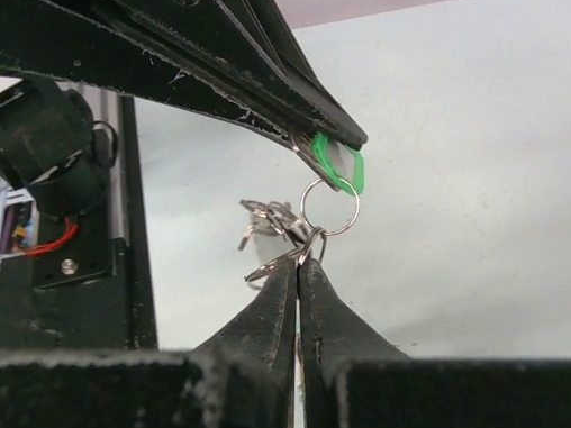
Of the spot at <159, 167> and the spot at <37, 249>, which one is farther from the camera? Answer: the spot at <159, 167>
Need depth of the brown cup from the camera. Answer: not found
